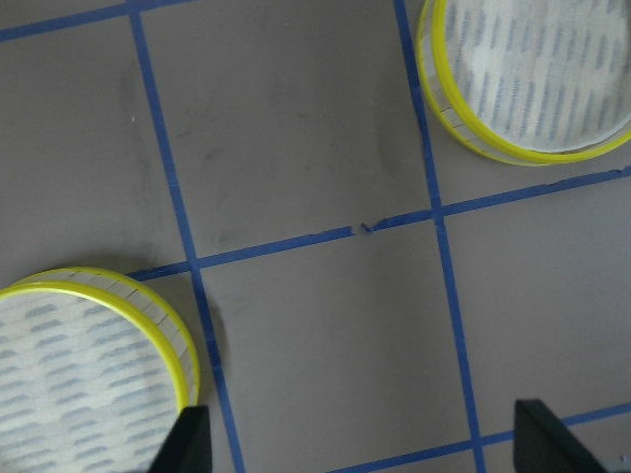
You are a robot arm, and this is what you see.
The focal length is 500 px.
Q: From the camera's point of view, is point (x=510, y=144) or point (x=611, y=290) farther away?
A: Point (x=611, y=290), I'd say.
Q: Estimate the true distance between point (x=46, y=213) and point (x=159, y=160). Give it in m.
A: Close to 0.116 m.
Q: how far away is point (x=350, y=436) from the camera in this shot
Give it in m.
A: I'd estimate 0.501 m.
